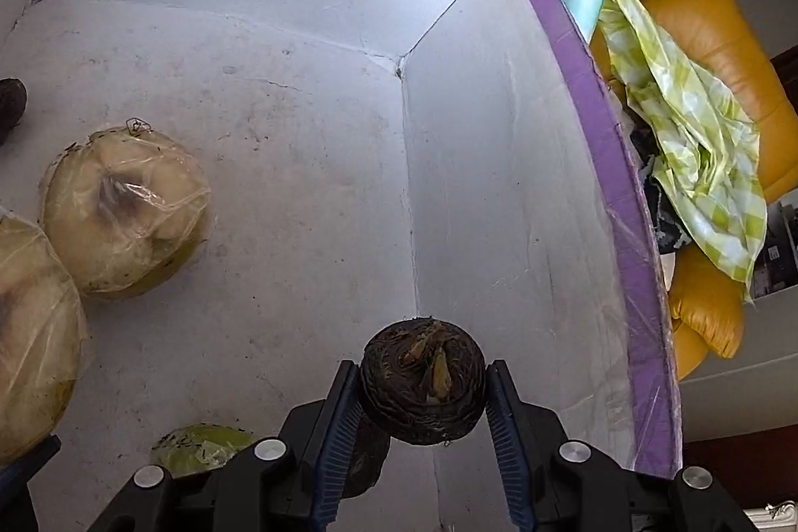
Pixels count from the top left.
1. Relative to the green checked cloth at <709, 143>, which way is the dark brown round fruit at <422, 367> in the photo: right or left?
left
2. Assuming the dark brown round fruit at <422, 367> stays put, should the green checked cloth at <709, 143> be carried down or up in the picture to reach it?
down
3. Okay, so there's the green checked cloth at <709, 143>. Is the dark brown round fruit at <422, 367> farther from the camera than that, or closer?
closer
4. Is the dark brown round fruit at <422, 367> too wide to fit between gripper fingers opened all the way to 48 millimeters? Yes or no?
no
